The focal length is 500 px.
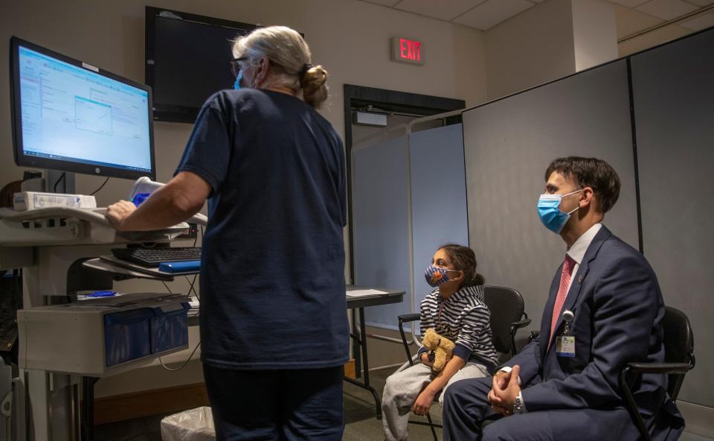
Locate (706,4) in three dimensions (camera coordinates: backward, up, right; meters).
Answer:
(-4.08, 1.75, 2.84)

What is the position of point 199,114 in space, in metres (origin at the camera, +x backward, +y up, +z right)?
(-1.06, 0.22, -0.33)

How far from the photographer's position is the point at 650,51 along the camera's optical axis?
2213mm

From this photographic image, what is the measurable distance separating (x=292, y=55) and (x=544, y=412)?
1.16 m

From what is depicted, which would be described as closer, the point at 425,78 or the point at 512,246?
the point at 512,246

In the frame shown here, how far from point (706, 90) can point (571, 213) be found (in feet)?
3.25

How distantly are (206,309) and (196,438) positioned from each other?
52.9 inches

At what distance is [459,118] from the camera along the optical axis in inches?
158

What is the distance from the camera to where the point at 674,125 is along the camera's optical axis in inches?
84.6

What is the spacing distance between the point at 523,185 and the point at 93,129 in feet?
6.85

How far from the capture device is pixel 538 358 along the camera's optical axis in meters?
1.66

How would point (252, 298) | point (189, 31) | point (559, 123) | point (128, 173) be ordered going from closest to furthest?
point (252, 298) → point (128, 173) → point (559, 123) → point (189, 31)

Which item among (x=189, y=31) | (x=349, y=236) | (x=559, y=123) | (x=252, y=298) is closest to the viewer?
(x=252, y=298)

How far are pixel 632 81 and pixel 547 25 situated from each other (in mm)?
1864

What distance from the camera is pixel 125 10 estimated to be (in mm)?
2947

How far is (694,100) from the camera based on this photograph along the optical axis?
2092mm

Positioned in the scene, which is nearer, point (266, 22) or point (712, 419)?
point (712, 419)

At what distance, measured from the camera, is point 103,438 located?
2.55m

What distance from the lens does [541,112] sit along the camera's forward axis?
2658 millimetres

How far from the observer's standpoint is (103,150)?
5.98 feet

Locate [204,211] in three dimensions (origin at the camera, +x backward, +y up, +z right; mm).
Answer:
(-3035, 56, -924)

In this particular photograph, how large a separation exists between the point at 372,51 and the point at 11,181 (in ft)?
8.25

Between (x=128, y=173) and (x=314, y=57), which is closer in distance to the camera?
(x=128, y=173)
